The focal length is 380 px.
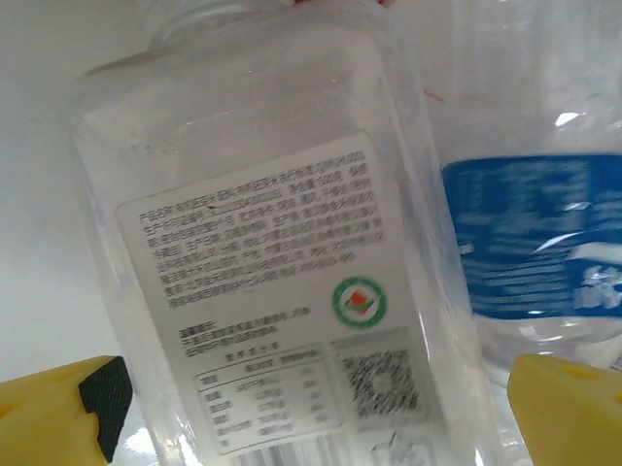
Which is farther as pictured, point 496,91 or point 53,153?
point 496,91

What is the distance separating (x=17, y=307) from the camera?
0.423ft

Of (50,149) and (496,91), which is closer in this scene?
(50,149)

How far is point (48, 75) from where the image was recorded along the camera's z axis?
0.413 feet

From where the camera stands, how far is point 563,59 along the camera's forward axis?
0.160 m

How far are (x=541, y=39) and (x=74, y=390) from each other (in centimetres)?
20.0

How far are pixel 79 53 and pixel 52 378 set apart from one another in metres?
0.105

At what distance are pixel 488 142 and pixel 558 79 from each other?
0.043 m

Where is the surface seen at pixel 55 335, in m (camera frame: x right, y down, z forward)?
(-0.089, 0.036, 0.132)

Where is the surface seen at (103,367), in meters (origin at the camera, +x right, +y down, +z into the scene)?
(-0.046, 0.030, 0.084)

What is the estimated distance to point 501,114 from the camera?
15.7 cm

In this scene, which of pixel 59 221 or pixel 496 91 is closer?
pixel 59 221

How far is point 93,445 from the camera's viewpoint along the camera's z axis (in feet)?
0.264

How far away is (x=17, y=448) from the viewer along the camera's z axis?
2.40 inches

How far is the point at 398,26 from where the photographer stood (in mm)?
146

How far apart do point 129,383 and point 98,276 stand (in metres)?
0.052

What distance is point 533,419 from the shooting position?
8.5 cm
